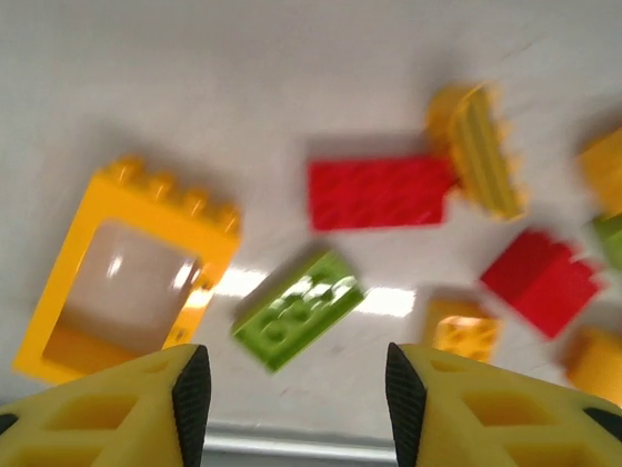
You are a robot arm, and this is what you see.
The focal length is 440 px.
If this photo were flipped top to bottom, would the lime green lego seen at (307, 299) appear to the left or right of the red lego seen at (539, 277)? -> left
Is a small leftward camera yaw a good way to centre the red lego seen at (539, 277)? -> no
